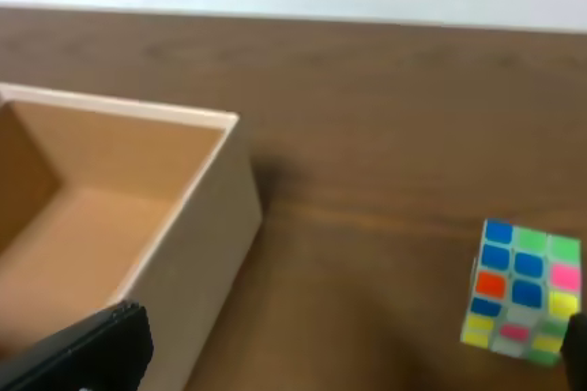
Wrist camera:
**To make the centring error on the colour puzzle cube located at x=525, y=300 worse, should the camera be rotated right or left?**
Left

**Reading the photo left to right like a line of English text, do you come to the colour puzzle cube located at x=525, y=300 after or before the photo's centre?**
After

